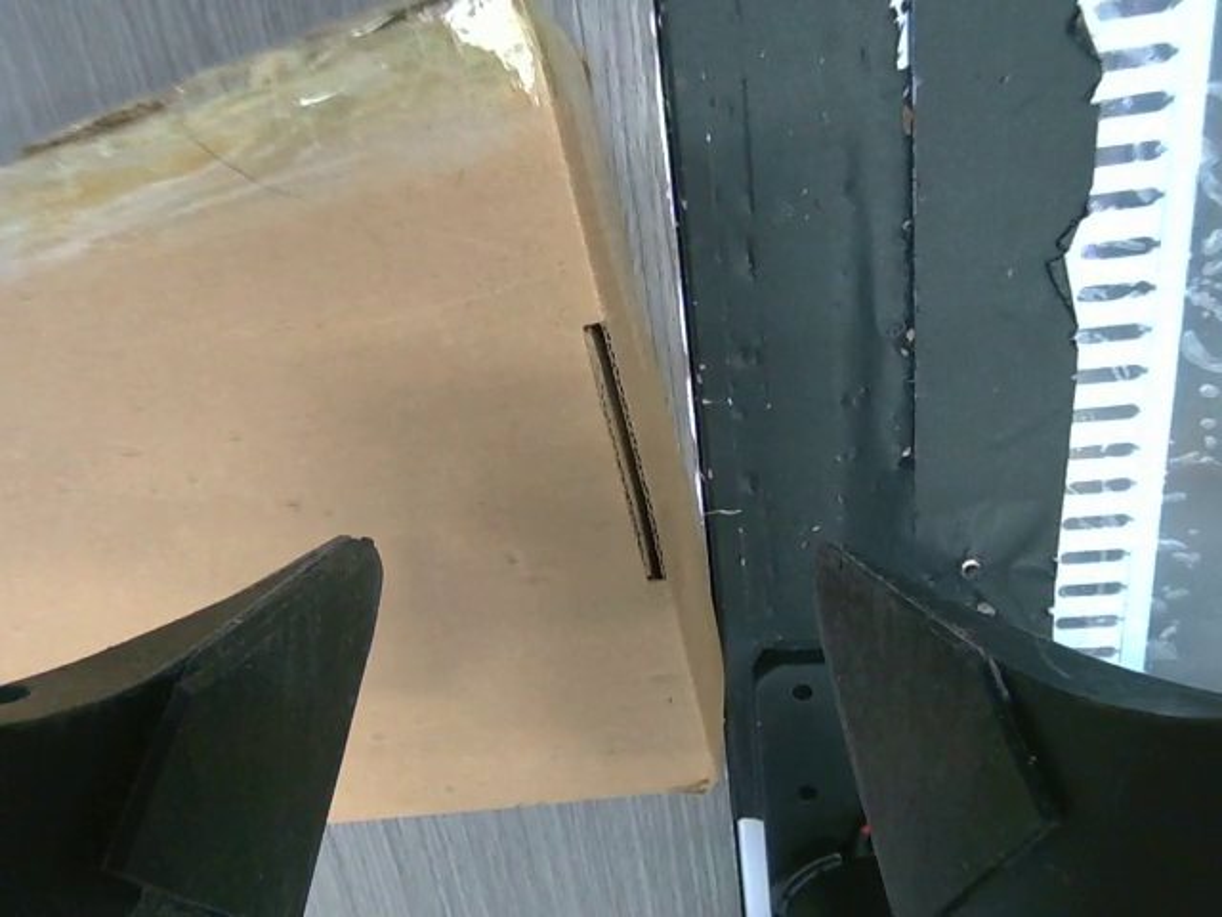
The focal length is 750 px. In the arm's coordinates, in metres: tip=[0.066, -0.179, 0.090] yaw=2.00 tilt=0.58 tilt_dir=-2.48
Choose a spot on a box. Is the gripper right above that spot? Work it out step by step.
Box: at (316, 285)
Going straight down, the gripper lands at: (609, 519)
Offset right in the image ≈ -0.063 m
Offset up in the image ≈ 0.051 m
Image right, in the arm's axes = (cos(yaw), sin(yaw)) = (cos(2.00), sin(2.00)) = (-0.416, 0.909)
Image up, in the arm's axes = (-sin(yaw), cos(yaw)) = (-0.909, -0.416)
Move = offset right × image right + offset up × image up = -0.063 × (-0.416, 0.909) + 0.051 × (-0.909, -0.416) = (-0.020, -0.078) m
New position = tip + move = (0.066, -0.179) + (-0.020, -0.078) = (0.046, -0.257) m
Length of the move = √((-0.020)² + (-0.078)²) = 0.081 m
Lined up (within 0.02 m)? 0.081 ≥ 0.02, so no
